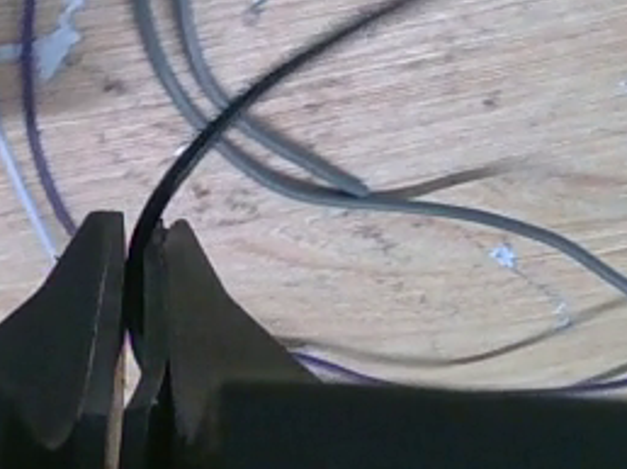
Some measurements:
the spot at pixel column 35, row 132 or the spot at pixel column 521, row 35 in front: the spot at pixel column 35, row 132
excess range of the spot at pixel column 589, row 176 relative to the spot at pixel column 533, row 441: 18.4 cm
camera-nearest of the spot at pixel column 164, row 164 and the spot at pixel column 616, row 198: the spot at pixel column 164, row 164
the spot at pixel column 616, row 198 distance from the spot at pixel column 35, row 132: 13.1 cm
